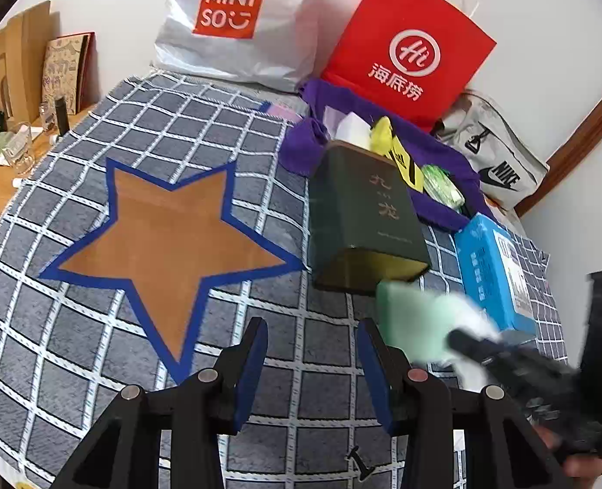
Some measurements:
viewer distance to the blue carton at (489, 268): 24.8 cm
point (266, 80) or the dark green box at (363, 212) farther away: Point (266, 80)
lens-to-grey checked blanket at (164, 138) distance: 23.4 cm
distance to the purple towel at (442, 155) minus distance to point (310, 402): 28.5 cm
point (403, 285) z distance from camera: 20.5 cm
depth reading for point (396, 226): 18.5 cm
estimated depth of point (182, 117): 26.0 cm
